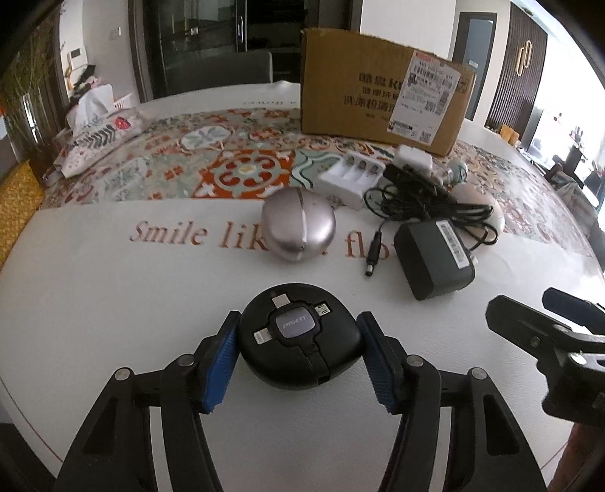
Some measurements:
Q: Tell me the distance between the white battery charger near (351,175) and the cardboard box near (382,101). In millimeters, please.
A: 124 mm
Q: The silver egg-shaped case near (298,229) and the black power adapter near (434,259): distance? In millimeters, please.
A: 89 mm
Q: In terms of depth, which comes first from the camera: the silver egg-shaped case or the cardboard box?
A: the silver egg-shaped case
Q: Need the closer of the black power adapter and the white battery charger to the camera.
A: the black power adapter
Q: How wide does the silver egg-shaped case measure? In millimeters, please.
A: 50 mm
